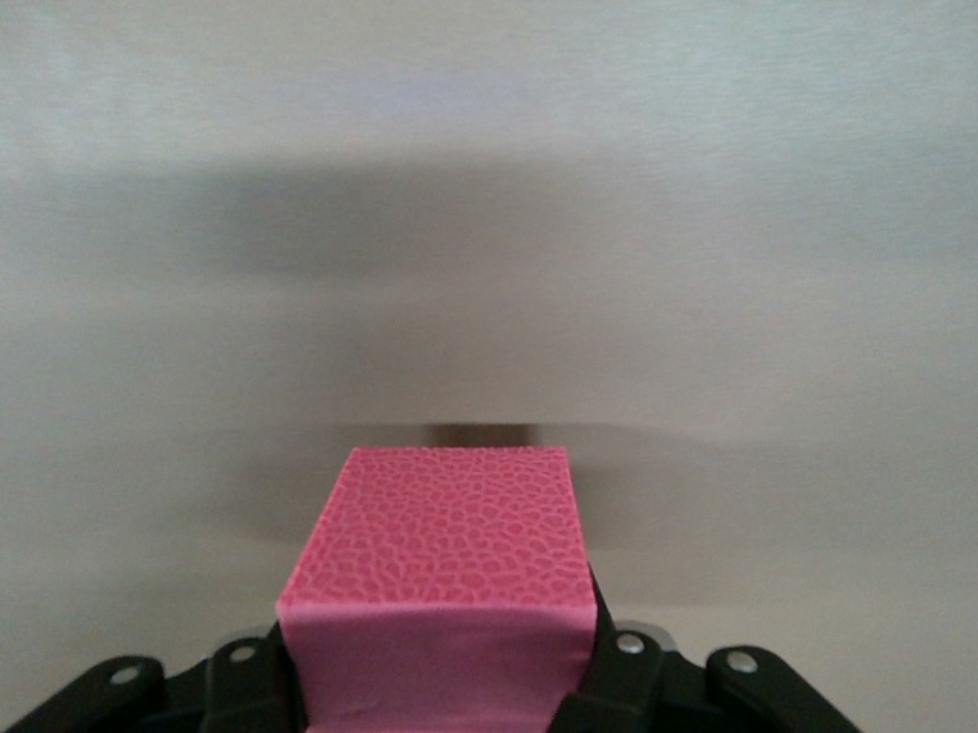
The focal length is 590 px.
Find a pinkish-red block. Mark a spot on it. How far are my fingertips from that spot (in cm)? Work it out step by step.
Where the fingertips would meet: pixel (453, 584), depth ≈ 16.4 cm
Pinkish-red block: pixel (436, 603), depth ≈ 10.9 cm
Forward = object depth - fingertip depth = 10.9 - 16.4 = -5.5 cm
Right of the fingertips ≈ 0.0 cm
Down from the fingertips ≈ -1.6 cm
Straight-line distance = √(forward² + right² + down²) = √((-5.5)² + 0.0² + (-1.6)²) = 5.7 cm
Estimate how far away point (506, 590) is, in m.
0.11
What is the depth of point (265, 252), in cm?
16.9
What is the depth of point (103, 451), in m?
0.20
